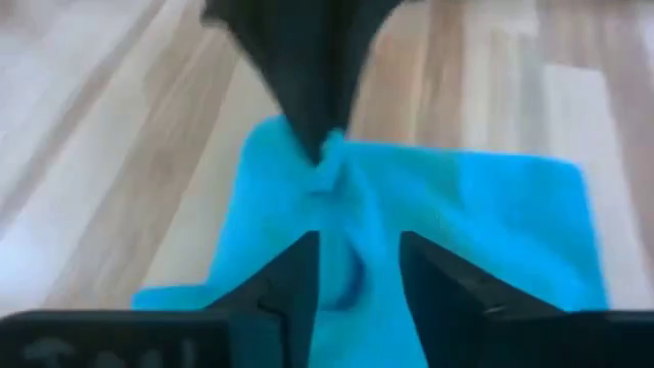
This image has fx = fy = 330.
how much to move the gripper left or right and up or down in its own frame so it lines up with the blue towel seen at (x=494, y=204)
Right 3.3 inches and down 0.8 inches.
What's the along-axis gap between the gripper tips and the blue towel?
3.0 inches.
